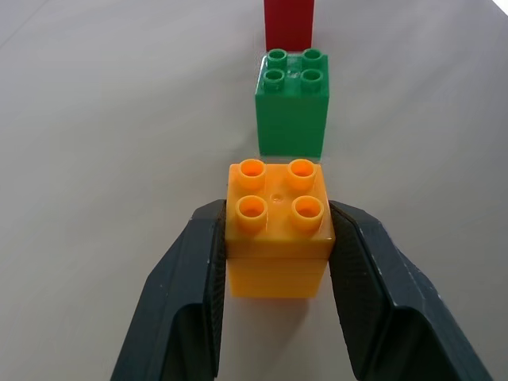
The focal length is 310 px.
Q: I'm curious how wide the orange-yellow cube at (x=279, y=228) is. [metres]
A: Roughly 0.030 m.
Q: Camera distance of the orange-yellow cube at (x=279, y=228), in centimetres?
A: It's 8.7 cm away.
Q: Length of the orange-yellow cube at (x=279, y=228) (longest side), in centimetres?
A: It's about 4.4 cm long.
